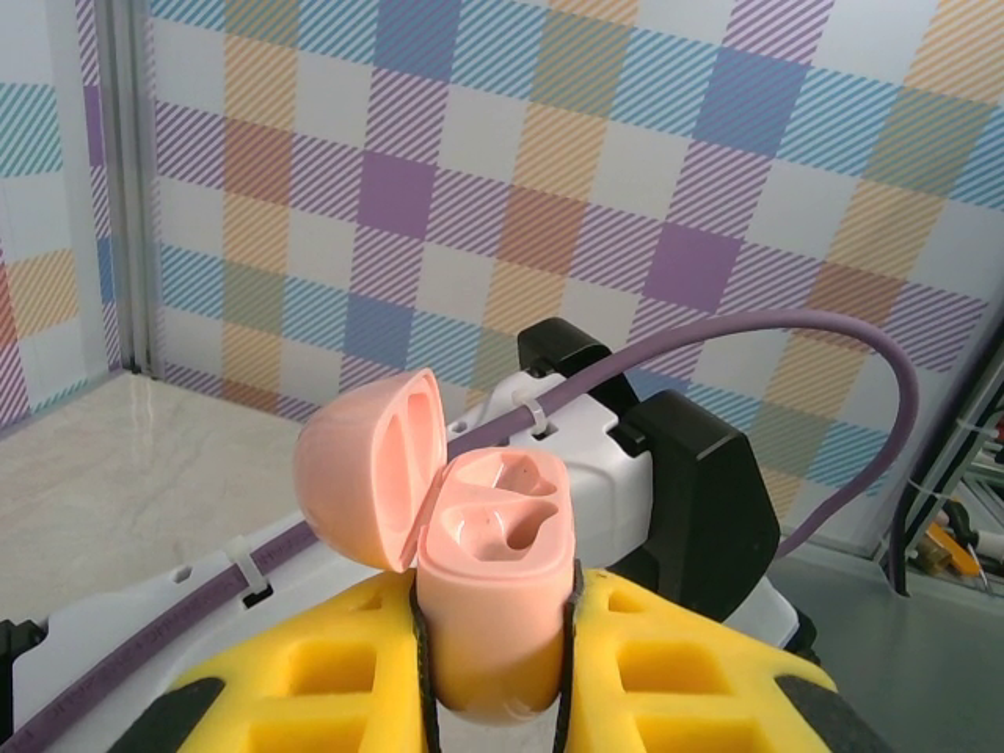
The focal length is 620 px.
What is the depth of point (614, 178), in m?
0.672
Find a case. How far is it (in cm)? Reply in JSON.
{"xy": [488, 567], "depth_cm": 7.2}
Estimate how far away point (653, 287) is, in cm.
71.1
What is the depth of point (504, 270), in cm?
73.7
